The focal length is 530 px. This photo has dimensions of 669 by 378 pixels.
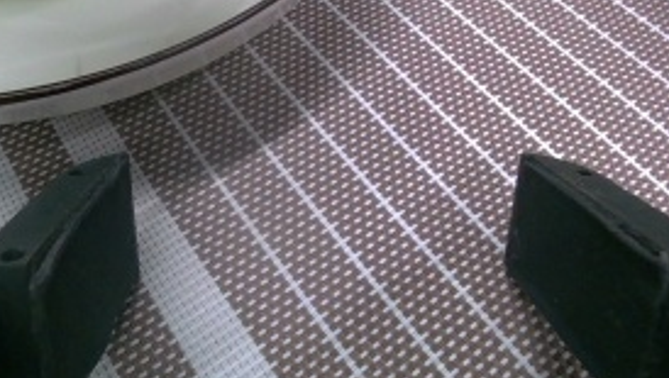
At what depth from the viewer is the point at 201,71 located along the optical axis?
4.77 inches

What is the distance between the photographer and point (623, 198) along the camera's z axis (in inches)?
3.01

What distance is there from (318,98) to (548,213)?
57mm

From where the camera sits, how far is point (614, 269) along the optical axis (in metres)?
0.071

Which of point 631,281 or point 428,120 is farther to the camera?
point 428,120

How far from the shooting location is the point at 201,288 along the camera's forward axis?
0.099 meters

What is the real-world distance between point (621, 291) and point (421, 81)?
2.75 inches

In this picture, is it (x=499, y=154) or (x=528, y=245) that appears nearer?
(x=528, y=245)

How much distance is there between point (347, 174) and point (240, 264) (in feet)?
0.098

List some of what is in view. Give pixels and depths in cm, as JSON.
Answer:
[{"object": "small white plate", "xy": [120, 18], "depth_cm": 11.9}]

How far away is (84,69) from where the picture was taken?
106mm

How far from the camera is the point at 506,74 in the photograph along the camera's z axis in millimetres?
131

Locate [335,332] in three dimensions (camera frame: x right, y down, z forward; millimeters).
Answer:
(0, 26, 99)

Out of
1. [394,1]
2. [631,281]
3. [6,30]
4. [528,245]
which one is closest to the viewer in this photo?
[631,281]

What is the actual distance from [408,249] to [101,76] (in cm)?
6.6

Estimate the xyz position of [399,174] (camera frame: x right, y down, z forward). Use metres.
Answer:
(0.013, -0.003, 0.115)

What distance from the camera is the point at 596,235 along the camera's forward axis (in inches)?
2.90

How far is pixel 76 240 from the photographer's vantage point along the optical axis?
6.6cm
